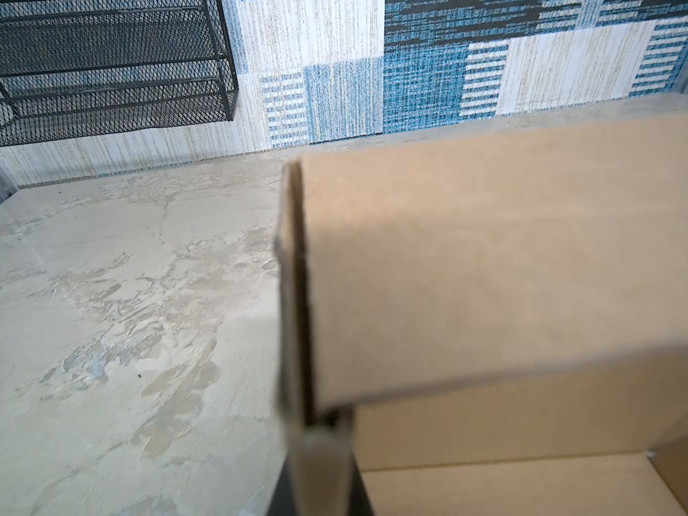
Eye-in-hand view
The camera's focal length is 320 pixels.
The camera is separated from the point at (174,260) by 29.5 cm.
In camera coordinates, the point at (110,454) has a depth of 16.5 cm.
From where the picture was taken, the point at (618,478) is about 14.9 cm away.
